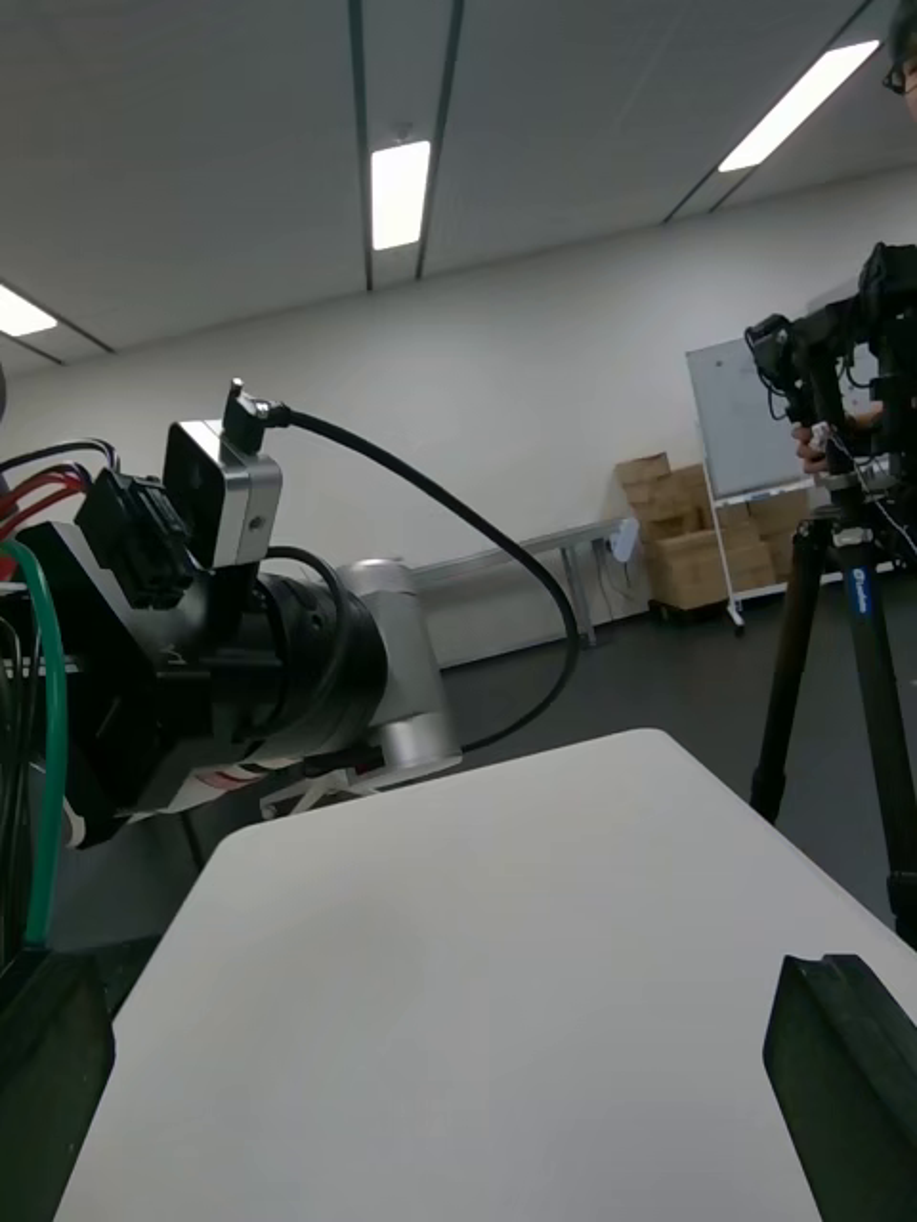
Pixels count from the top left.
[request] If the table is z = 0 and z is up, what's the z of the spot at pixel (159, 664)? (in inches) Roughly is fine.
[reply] approximately 15 inches
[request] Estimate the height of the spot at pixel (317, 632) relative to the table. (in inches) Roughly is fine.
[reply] approximately 15 inches
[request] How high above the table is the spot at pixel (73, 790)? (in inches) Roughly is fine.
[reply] approximately 14 inches
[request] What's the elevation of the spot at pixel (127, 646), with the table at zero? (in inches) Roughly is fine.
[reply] approximately 16 inches
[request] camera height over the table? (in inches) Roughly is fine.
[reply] approximately 16 inches
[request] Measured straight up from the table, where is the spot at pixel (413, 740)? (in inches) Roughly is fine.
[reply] approximately 12 inches
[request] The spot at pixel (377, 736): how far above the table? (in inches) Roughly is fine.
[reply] approximately 12 inches
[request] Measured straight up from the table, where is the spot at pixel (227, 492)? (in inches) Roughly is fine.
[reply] approximately 17 inches
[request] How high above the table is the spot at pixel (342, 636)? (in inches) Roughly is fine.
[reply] approximately 15 inches
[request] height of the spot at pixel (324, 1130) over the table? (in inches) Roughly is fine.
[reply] approximately 0 inches
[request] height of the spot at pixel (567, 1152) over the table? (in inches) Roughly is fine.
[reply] approximately 0 inches
